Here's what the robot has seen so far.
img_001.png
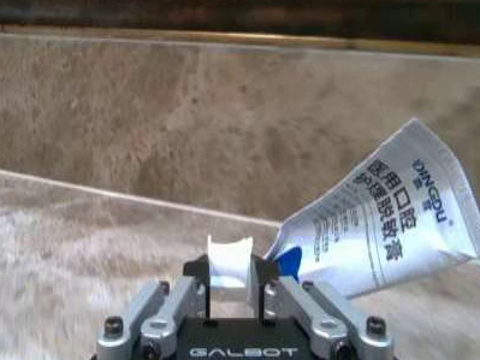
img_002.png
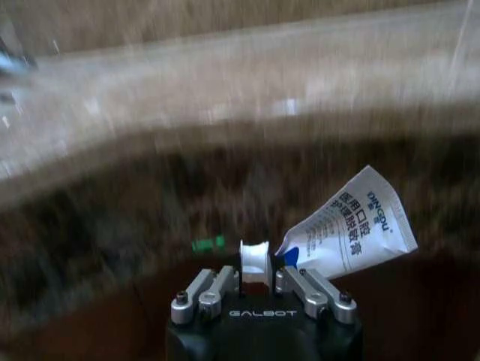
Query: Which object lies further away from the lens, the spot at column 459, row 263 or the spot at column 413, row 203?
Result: Of the two, the spot at column 459, row 263 and the spot at column 413, row 203, the farther is the spot at column 459, row 263.
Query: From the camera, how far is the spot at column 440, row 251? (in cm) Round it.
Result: The camera is separated from the spot at column 440, row 251 by 37 centimeters.
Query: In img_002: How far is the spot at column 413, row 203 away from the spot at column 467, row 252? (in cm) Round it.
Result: The actual distance between the spot at column 413, row 203 and the spot at column 467, row 252 is close to 13 centimeters.
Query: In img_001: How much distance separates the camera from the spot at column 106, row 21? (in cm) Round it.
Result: The spot at column 106, row 21 has a depth from the camera of 36 centimeters.
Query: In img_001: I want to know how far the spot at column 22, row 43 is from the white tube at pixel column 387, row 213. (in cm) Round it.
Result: The distance of the spot at column 22, row 43 from the white tube at pixel column 387, row 213 is about 38 centimeters.
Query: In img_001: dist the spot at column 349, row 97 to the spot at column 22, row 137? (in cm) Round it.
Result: Between the spot at column 349, row 97 and the spot at column 22, row 137, the distance is 35 centimeters.
